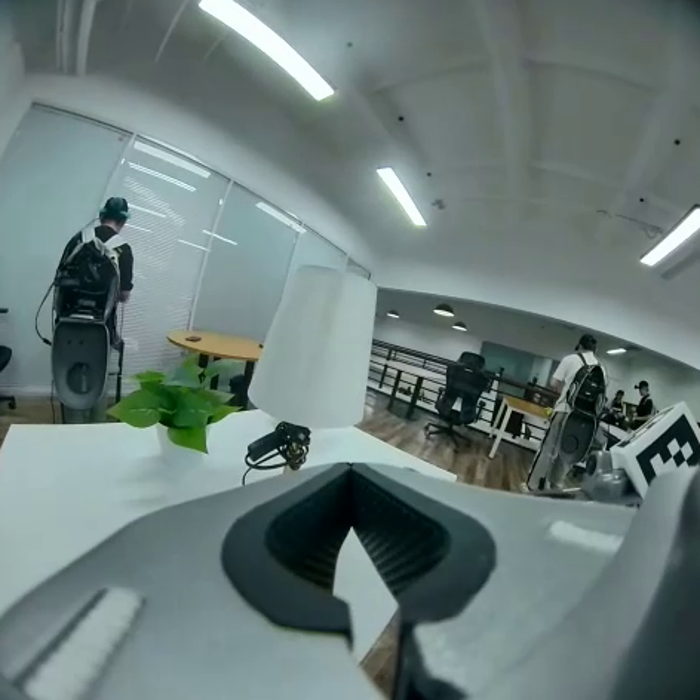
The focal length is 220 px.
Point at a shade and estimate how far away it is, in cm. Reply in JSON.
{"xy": [309, 380], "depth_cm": 22.3}
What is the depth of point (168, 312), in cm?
172.6
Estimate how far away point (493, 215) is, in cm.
276.8
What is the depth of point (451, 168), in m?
2.340
